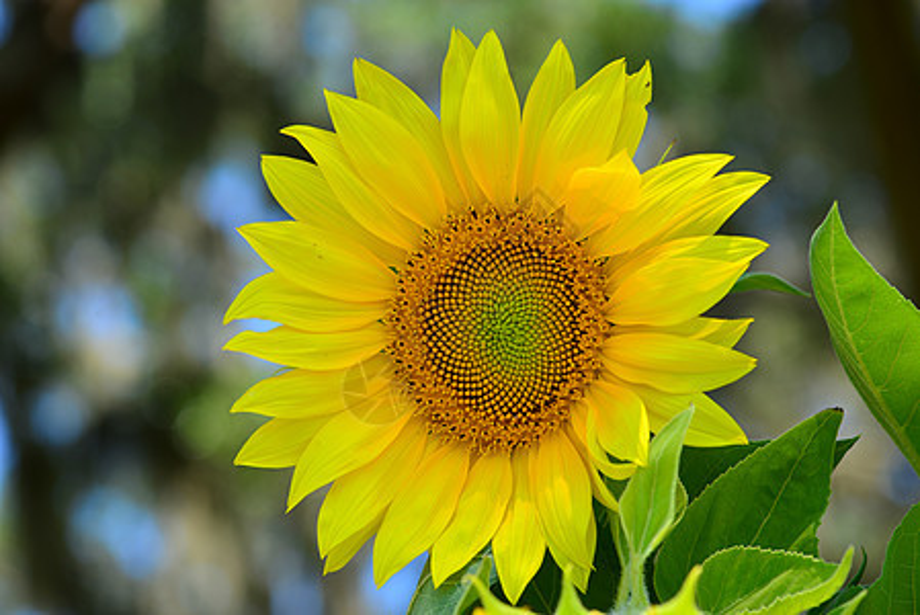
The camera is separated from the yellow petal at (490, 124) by 42.7 centimeters.
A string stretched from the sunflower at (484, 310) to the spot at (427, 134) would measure 5.4 centimeters.
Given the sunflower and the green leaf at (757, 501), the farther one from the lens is the sunflower.
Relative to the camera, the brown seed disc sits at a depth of 44.8 centimeters.
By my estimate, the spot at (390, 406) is 44.1 centimeters from the camera.
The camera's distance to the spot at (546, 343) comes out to 44.1 centimeters.
